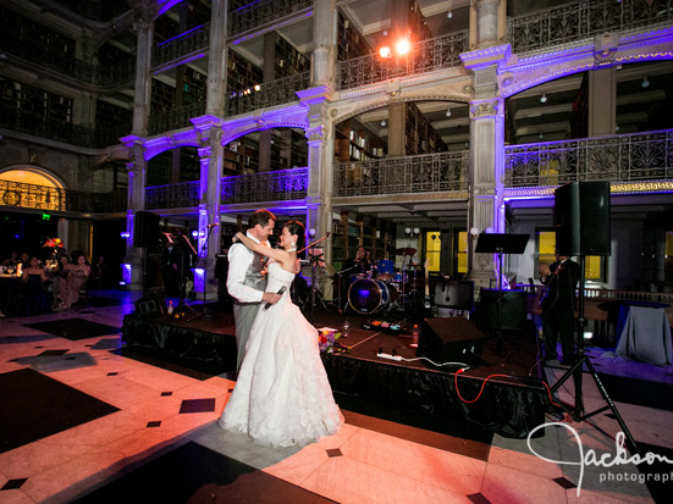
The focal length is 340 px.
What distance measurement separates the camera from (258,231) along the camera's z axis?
3.01 meters

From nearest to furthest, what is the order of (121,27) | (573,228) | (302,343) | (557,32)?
(302,343) < (573,228) < (557,32) < (121,27)

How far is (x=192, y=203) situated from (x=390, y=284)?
841 centimetres

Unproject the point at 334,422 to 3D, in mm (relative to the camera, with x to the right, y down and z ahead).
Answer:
(-27, 1482, 2962)

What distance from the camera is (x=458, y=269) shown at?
44.8 feet

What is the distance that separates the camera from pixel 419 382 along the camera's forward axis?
11.6 ft

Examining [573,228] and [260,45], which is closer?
[573,228]

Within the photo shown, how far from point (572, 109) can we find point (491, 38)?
6.07 metres

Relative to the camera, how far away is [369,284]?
7.29 meters

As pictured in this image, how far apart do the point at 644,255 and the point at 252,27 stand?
13.6 metres

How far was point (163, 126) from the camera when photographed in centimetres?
1296

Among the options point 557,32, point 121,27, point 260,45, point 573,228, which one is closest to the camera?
point 573,228

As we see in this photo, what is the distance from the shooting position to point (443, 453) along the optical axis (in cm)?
279

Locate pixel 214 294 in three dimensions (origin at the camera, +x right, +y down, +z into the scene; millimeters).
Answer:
(-4128, 1441, 11324)

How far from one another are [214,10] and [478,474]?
1404 centimetres

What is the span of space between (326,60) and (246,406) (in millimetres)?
9235

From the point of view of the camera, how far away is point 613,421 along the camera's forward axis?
3.47 m

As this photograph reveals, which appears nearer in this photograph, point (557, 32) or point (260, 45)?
point (557, 32)

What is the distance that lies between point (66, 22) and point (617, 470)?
2156 centimetres

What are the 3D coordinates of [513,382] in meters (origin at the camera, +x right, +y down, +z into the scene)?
(1.63, 1.21, 3.24)

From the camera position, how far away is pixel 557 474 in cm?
257

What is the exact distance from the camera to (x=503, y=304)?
19.3 feet

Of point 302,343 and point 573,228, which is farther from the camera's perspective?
point 573,228
